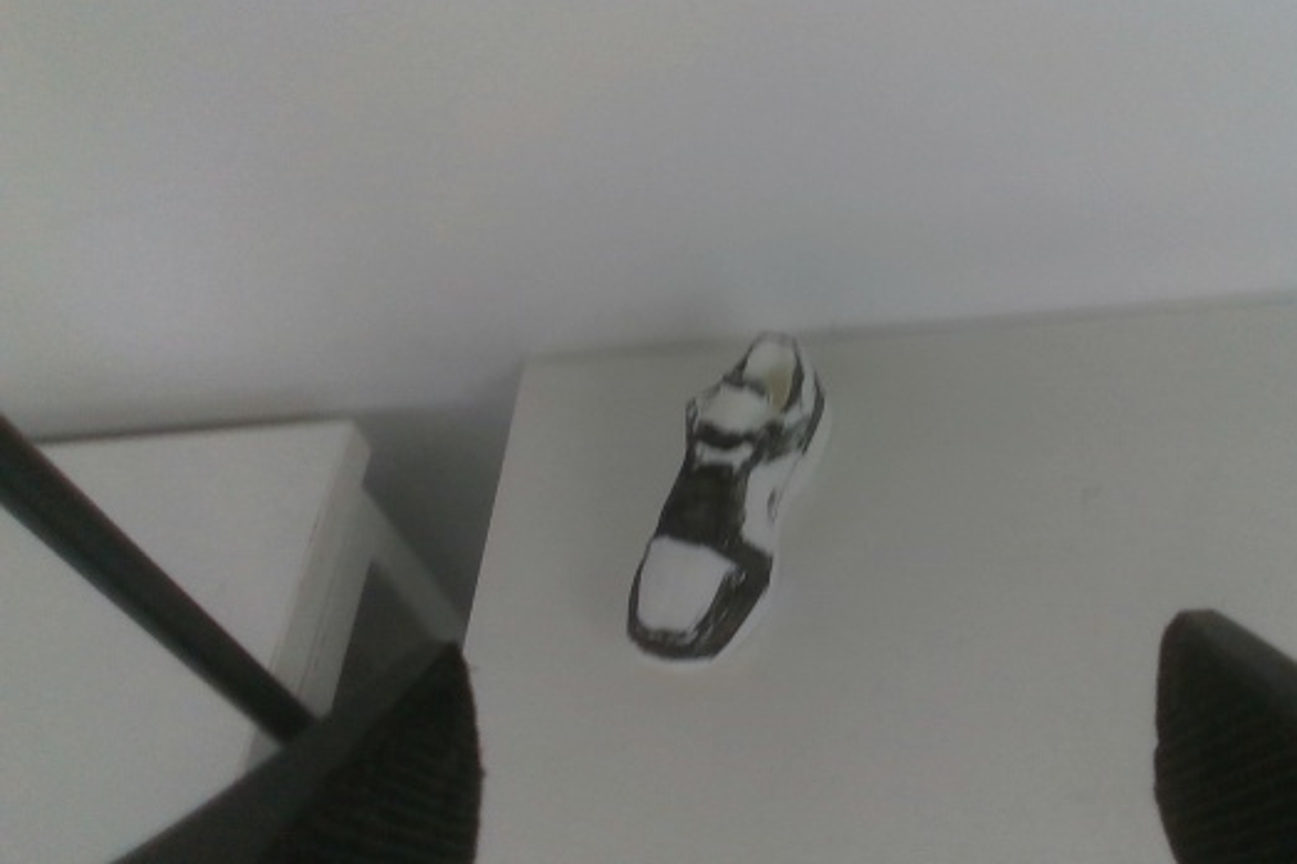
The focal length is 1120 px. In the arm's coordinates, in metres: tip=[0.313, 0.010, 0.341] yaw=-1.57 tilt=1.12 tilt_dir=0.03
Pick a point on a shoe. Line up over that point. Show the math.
Shoe: pixel (726, 531)
Spot straight below the gripper: below the image
Error right in the image ≈ -0.054 m
Error up in the image ≈ 0.234 m
Image right, in the arm's axes = (cos(yaw), sin(yaw)) = (cos(-1.57), sin(-1.57)) = (0.001, -1.000)
Image up, in the arm's axes = (-sin(yaw), cos(yaw)) = (1.000, 0.001)
Move = error right · image right + error up · image up = -0.054 · (0.001, -1.000) + 0.234 · (1.000, 0.001) = (0.234, 0.054) m
New position = tip + move = (0.313, 0.010) + (0.234, 0.054) = (0.547, 0.064) m
Distance to move = √(0.234² + 0.054²) = 0.240 m
Already lined up (within 0.02 m)? 0.240 ≥ 0.02, so no
